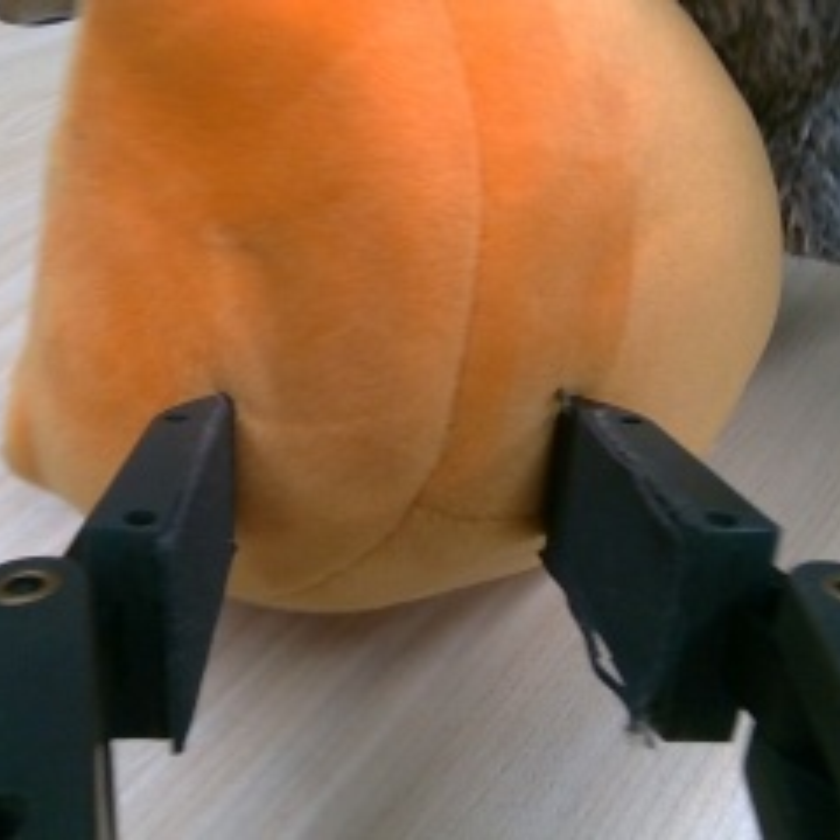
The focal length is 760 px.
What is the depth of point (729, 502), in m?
0.077
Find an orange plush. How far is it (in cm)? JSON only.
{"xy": [411, 218], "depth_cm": 10.8}
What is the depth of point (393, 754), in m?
0.142
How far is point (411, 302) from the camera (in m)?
0.110
